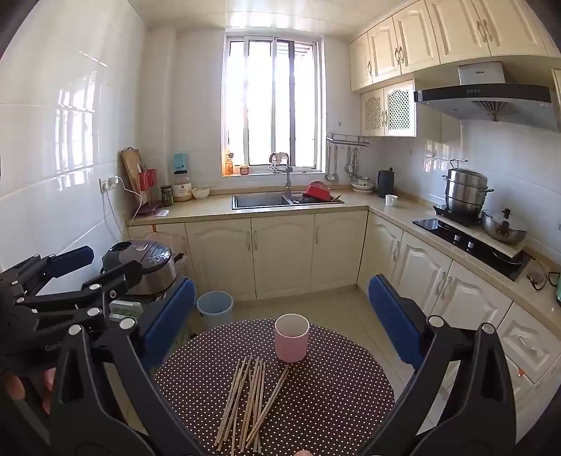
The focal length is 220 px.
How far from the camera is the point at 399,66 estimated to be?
3.479 feet

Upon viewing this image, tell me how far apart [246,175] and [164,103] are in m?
0.934

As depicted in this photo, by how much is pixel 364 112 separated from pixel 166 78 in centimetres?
176.2

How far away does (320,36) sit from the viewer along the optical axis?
1.536 meters

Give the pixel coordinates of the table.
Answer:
[333, 403]

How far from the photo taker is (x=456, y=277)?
0.738 meters

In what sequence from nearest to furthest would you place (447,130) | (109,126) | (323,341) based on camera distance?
(323,341) → (109,126) → (447,130)

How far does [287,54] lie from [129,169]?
5.556 ft

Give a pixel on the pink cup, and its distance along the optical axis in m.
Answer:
[291, 337], 0.420 m

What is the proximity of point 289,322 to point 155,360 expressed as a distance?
1.547ft

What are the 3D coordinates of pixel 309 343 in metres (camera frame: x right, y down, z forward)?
(0.075, 0.348, 0.513)

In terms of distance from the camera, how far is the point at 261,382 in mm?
393

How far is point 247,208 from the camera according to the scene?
4.628ft

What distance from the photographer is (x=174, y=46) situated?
3.965 ft

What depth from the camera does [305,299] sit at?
165.5 cm

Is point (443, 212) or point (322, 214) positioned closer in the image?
point (443, 212)

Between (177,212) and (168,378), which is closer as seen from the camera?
(168,378)

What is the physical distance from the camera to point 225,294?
1.361m

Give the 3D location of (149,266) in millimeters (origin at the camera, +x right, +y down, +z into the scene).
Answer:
(-545, 207, 748)
